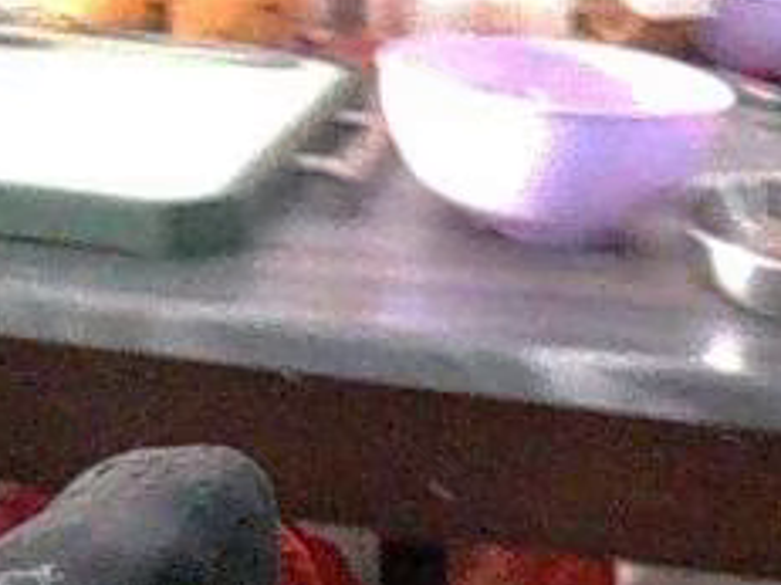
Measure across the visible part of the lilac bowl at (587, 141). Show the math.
Real span ≈ 12.4 cm
Opposite edges: (389, 132), (707, 148)
Span in the image = sqrt((707 - 389)^2 + (148 - 132)^2) = 318 px
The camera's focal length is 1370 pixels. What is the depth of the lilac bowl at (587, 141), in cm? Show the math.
Distance from the camera = focal length * real span / span in the image = 1370 * 12.4 / 318 = 53.4 cm
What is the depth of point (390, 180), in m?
0.606
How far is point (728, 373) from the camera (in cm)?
45.7
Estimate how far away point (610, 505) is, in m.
0.500
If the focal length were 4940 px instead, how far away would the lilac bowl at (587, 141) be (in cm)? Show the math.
Distance from the camera = focal length * real span / span in the image = 4940 * 12.4 / 318 = 192.6 cm
